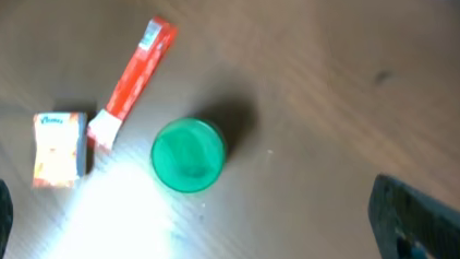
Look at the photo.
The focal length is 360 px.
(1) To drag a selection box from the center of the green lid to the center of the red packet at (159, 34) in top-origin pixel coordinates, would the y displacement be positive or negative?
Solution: negative
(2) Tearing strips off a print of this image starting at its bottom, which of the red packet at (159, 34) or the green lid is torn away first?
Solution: the green lid
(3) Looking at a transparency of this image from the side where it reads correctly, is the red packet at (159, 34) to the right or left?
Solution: left
